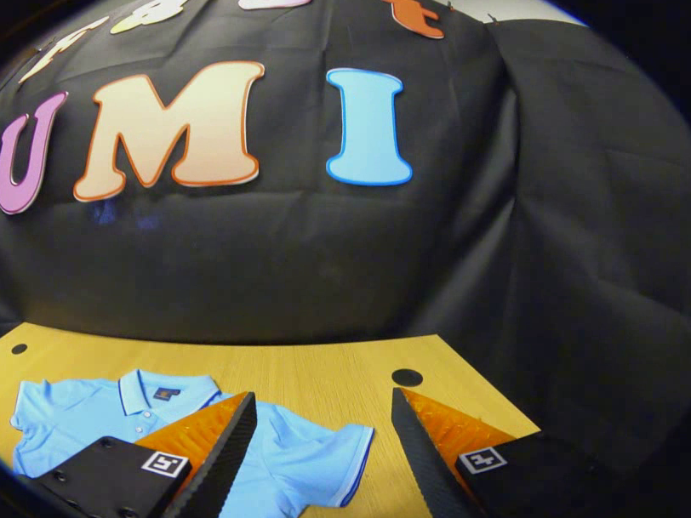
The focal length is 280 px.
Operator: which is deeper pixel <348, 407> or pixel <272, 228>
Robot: Pixel <272, 228>
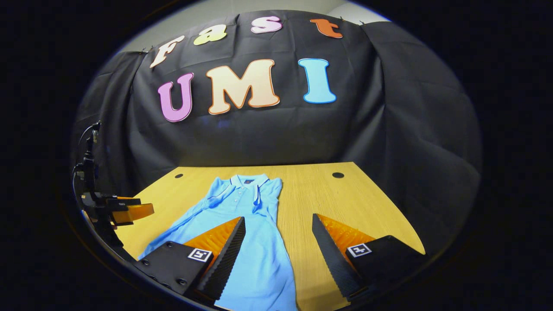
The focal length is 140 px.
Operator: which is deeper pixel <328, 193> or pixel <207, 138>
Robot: Pixel <207, 138>
